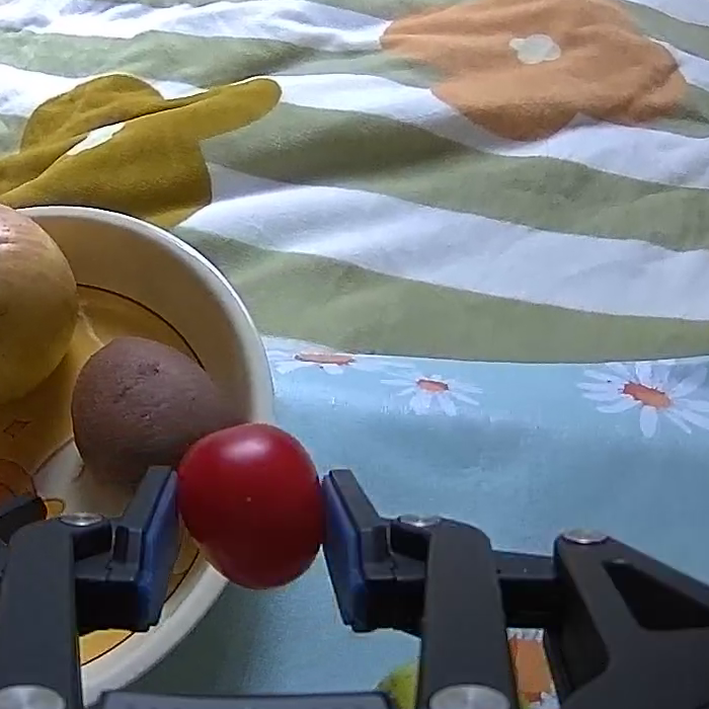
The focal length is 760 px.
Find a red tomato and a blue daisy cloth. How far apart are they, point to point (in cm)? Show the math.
Red tomato: pixel (251, 503), depth ≈ 12.9 cm
Blue daisy cloth: pixel (640, 476), depth ≈ 22.9 cm
Offset across the image ≈ 13.7 cm
Depth offset = 22.9 - 12.9 = 10.0 cm
Distance = √(offset across the image² + depth offset²) = √(13.7² + 10.0²) = 17.0 cm
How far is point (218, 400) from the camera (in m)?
0.230
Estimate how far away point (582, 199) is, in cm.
53.0
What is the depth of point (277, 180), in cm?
57.5
